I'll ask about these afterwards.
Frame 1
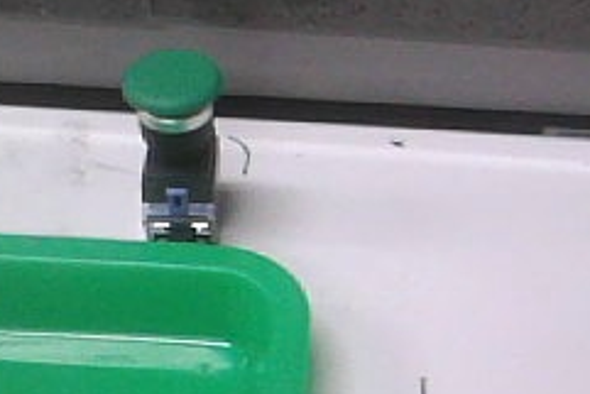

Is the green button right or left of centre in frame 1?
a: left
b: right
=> a: left
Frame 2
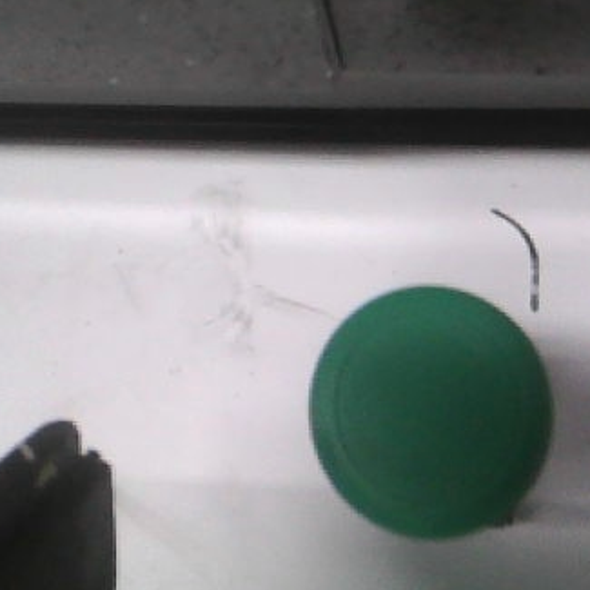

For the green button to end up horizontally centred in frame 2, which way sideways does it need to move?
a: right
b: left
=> b: left
